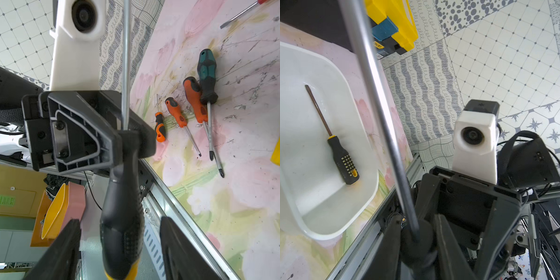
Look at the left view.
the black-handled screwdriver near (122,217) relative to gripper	2 mm to the right / 8 mm up / 1 mm back
